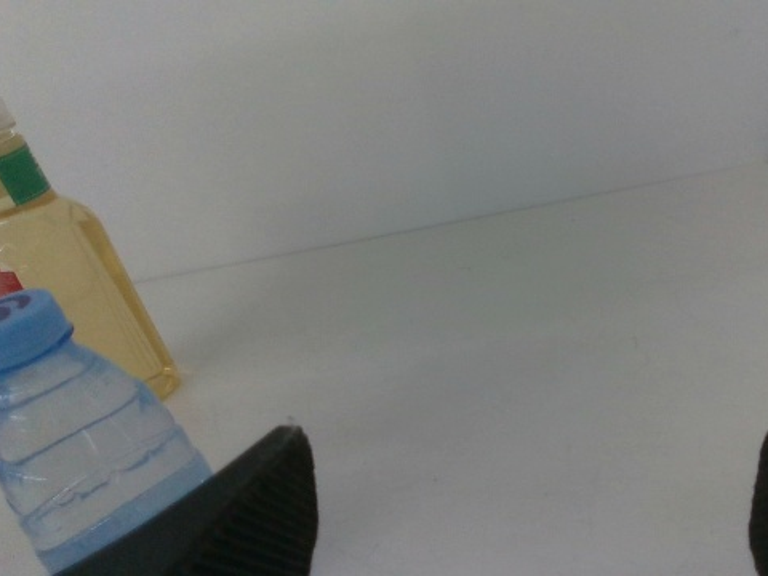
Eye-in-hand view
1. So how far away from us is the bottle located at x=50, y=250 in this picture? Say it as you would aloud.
Forty-two centimetres.
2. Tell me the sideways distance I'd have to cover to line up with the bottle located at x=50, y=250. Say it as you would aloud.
Twenty-six centimetres left.
